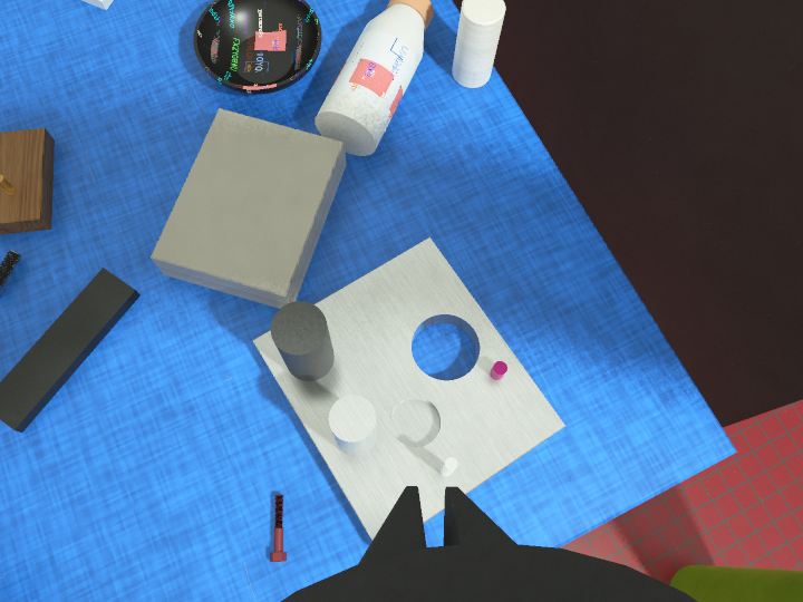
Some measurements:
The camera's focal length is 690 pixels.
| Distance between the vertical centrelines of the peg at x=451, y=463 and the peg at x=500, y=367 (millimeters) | 61 |
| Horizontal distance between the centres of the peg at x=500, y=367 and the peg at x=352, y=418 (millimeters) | 86 |
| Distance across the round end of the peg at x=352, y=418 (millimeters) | 22 |
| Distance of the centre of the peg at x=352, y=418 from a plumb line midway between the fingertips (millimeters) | 58 |
